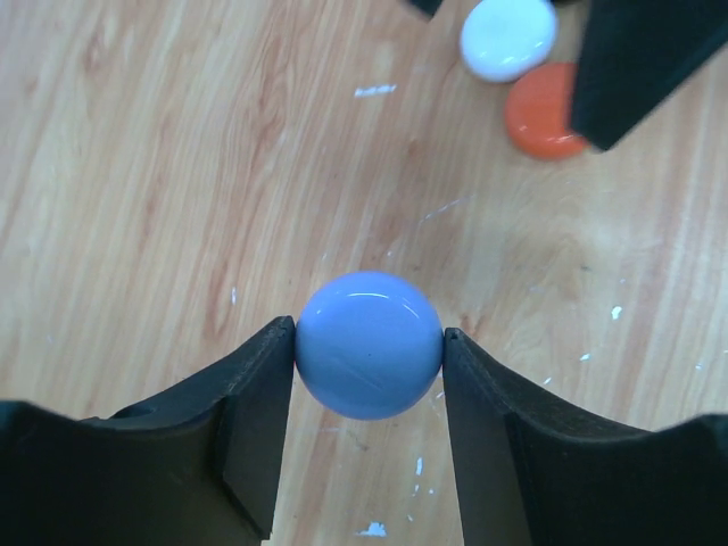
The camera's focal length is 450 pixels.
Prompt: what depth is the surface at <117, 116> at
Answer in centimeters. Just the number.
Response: 34.4

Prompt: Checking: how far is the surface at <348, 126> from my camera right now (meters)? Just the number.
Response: 0.277

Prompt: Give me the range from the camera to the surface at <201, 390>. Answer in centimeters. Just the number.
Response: 8.6

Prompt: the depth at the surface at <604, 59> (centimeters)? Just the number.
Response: 7.2

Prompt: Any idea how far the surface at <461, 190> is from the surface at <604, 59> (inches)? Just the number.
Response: 7.0

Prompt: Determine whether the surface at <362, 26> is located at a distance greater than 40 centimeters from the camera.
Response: No

